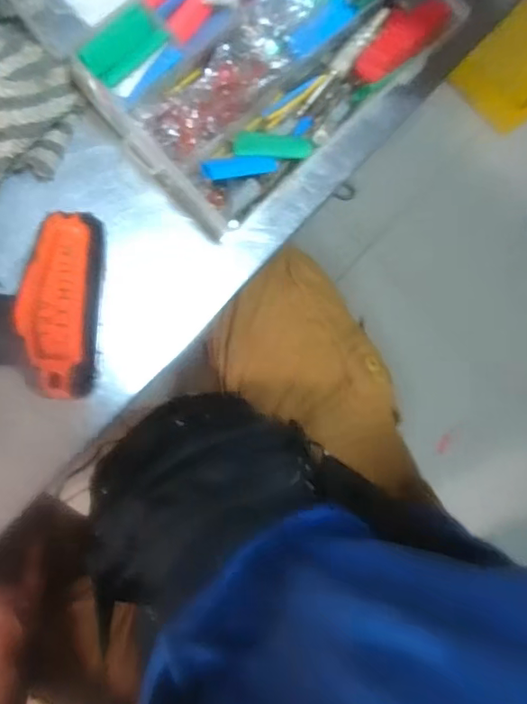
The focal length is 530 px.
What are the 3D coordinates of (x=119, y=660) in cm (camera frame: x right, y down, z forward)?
(-12.8, 26.2, 44.1)

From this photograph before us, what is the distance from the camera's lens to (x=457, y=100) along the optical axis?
45.85 inches

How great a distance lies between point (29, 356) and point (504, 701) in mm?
228

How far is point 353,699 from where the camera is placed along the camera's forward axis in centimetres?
25.5

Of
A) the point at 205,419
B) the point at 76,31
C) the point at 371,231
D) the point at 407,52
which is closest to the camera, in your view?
the point at 76,31

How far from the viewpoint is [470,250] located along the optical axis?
1.266 metres

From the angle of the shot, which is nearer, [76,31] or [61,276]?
[61,276]

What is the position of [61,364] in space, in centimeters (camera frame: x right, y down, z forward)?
(-8.9, 0.6, 21.7)

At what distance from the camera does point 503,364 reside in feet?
4.247

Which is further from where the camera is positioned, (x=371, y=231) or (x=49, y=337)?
(x=371, y=231)

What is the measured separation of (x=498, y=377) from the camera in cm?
129.2

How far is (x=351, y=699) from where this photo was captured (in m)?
0.256

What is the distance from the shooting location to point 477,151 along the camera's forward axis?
3.972 ft

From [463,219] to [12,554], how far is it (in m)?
1.132

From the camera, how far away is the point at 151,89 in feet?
0.881

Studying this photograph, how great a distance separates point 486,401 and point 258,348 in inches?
34.89

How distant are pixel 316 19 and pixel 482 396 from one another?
1.119m

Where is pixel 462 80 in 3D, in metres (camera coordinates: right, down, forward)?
(0.395, -0.569, 1.189)

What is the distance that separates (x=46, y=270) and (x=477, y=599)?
9.84 inches

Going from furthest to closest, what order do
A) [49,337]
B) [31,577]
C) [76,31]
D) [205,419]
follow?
[205,419] > [31,577] > [76,31] > [49,337]

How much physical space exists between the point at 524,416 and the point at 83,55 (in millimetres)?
1247

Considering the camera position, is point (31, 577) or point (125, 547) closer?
point (125, 547)

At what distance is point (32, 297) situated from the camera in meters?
0.218
